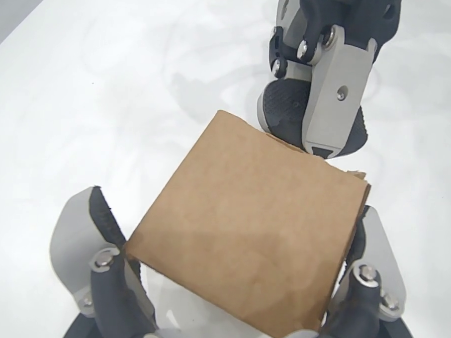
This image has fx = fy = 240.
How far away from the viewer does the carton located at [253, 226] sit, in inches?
About 4.0 in from the camera.
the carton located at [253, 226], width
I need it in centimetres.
It measures about 8.3 cm.
